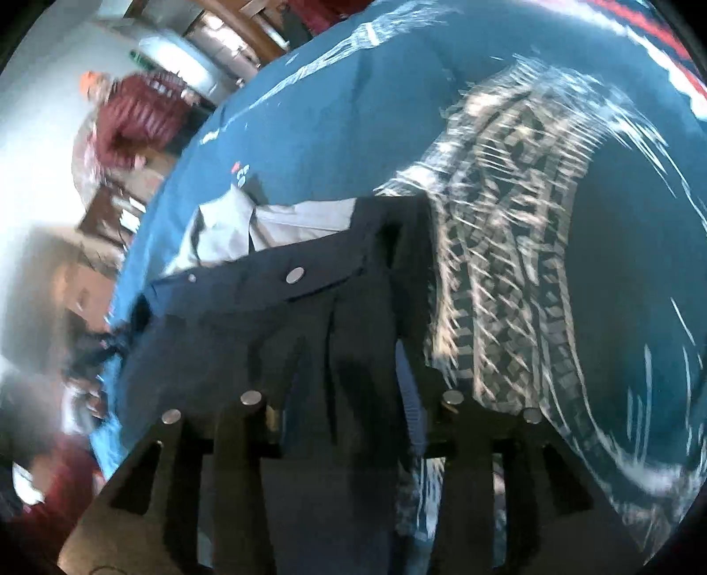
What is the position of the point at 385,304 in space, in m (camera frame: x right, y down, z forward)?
(0.020, 0.012, 0.151)

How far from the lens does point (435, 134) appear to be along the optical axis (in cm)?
19.8

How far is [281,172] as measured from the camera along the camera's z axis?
1.059 ft

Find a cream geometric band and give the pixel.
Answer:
[508, 221]

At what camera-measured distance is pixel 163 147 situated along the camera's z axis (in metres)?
1.26

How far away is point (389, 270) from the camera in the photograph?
161 mm

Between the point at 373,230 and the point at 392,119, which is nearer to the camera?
the point at 373,230

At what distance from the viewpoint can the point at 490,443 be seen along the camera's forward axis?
0.187 feet

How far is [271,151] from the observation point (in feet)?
1.23

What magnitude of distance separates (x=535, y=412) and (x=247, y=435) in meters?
0.09

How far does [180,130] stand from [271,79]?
1.04 metres

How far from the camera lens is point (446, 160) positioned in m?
0.18

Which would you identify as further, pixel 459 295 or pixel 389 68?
pixel 389 68

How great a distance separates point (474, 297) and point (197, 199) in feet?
1.87

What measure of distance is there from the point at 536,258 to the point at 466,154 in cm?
9.5

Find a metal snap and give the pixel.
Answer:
[295,275]

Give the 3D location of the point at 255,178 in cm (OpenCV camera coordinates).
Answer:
(-13.8, -15.4, 36.4)

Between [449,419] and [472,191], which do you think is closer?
[449,419]

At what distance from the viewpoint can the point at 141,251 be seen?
648 mm
